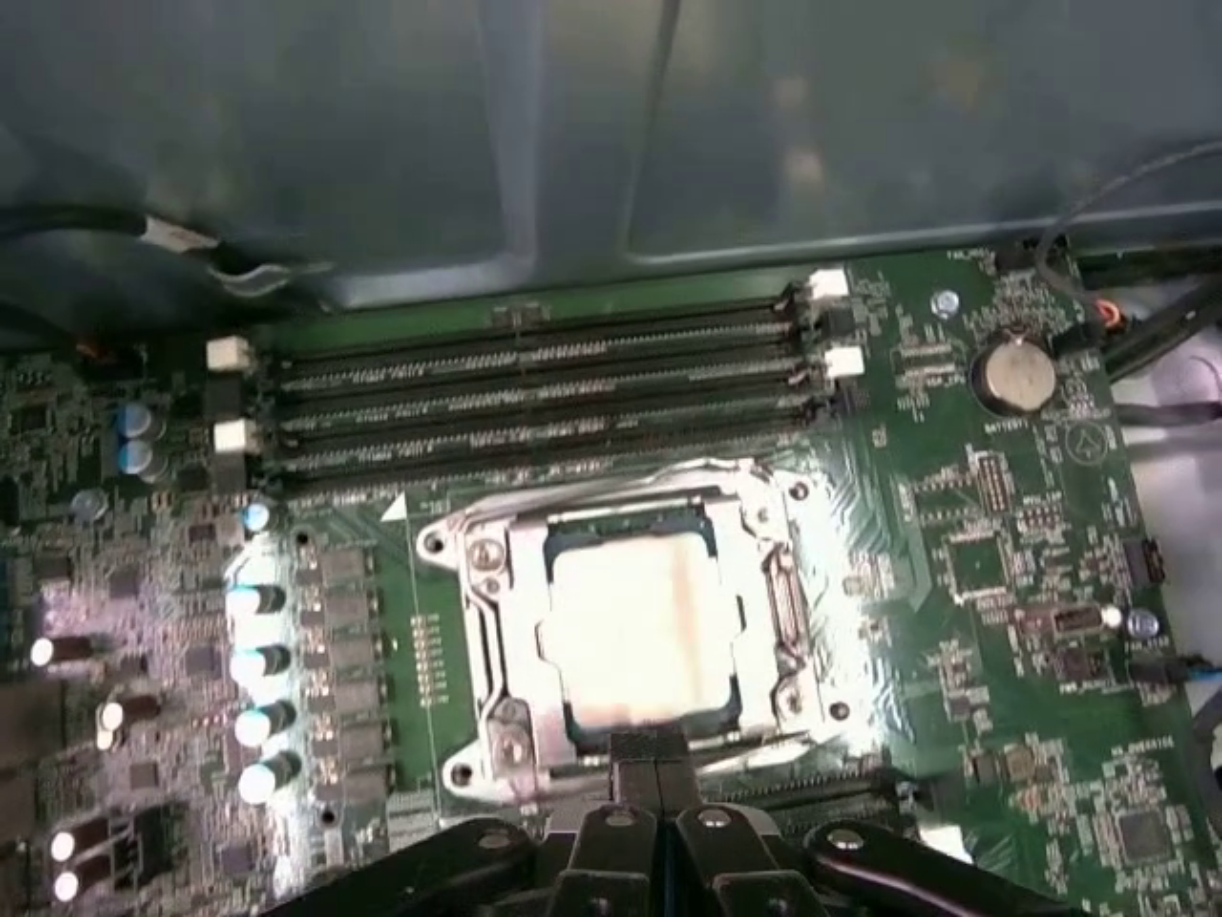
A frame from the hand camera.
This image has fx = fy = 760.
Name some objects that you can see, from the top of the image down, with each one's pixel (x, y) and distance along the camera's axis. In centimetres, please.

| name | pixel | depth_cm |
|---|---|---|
| black cable | [1066, 285] | 19.7 |
| black RAM slot | [430, 367] | 19.5 |
| black cable | [1200, 413] | 22.9 |
| black RAM slot | [495, 417] | 19.4 |
| cylindrical capacitor | [136, 421] | 18.0 |
| black RAM slot | [707, 434] | 19.8 |
| cylindrical capacitor | [140, 459] | 17.9 |
| cylindrical capacitor | [260, 516] | 17.9 |
| cylindrical capacitor | [241, 600] | 17.5 |
| silver CPU processor | [594, 610] | 18.2 |
| cylindrical capacitor | [46, 650] | 16.6 |
| green computer motherboard | [241, 665] | 17.2 |
| cylindrical capacitor | [251, 665] | 17.3 |
| cylindrical capacitor | [113, 715] | 16.6 |
| cylindrical capacitor | [252, 728] | 17.1 |
| cylindrical capacitor | [258, 782] | 16.9 |
| cylindrical capacitor | [71, 841] | 16.1 |
| cylindrical capacitor | [90, 872] | 16.2 |

